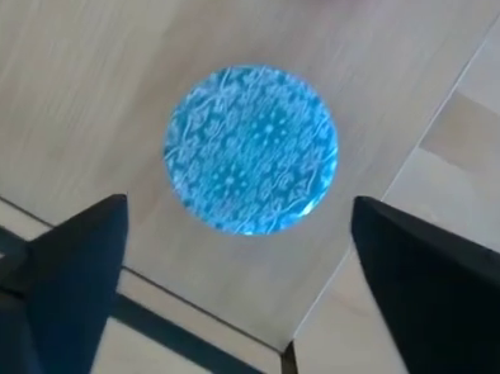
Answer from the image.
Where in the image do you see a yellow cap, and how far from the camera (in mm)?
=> Not in this picture
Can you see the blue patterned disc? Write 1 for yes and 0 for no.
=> 1
